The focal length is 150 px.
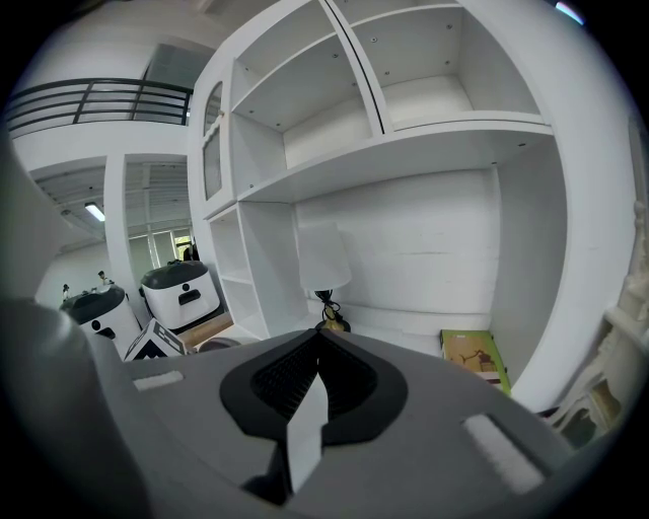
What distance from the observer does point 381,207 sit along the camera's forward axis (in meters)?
0.437

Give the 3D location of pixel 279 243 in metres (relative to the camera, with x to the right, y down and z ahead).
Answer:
(-0.154, -0.048, 0.533)

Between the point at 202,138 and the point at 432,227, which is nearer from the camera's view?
the point at 432,227

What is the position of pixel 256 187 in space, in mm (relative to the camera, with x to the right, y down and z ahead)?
(-163, -172, 341)

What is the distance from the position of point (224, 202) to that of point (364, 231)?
45.0 centimetres

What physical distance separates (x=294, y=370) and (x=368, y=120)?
1.932 feet

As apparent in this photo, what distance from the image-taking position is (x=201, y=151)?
1.519 ft

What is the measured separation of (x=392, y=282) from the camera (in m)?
0.470

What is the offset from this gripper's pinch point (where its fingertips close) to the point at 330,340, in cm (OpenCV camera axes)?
(1.2, 0.0, -1.6)

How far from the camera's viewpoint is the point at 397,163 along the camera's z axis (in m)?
0.273

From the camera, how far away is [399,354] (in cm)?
7.0

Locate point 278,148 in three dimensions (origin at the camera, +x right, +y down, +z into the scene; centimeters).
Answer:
(-17.4, -42.7, 51.9)

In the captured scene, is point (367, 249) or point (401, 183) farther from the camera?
point (367, 249)

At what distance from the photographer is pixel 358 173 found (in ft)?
1.080

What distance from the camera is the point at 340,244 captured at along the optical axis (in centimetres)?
41.1

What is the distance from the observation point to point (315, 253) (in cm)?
39.0

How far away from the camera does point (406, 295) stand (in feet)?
1.490

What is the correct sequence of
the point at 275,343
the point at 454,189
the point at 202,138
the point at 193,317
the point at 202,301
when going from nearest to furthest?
1. the point at 275,343
2. the point at 454,189
3. the point at 202,138
4. the point at 193,317
5. the point at 202,301

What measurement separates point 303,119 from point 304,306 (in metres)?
0.756

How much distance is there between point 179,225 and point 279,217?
570.6 centimetres

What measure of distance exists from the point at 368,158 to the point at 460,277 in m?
0.411

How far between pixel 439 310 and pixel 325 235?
16.77 inches

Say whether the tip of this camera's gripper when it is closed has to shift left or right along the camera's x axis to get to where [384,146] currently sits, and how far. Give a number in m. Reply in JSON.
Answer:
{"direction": "right", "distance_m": 0.103}

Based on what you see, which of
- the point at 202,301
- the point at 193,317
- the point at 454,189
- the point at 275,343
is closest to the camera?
the point at 275,343

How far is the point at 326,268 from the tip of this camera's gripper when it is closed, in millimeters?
284

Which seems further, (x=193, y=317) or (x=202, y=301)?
(x=202, y=301)

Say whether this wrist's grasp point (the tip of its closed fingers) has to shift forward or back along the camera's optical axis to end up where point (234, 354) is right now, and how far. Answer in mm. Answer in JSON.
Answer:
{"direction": "back", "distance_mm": 38}
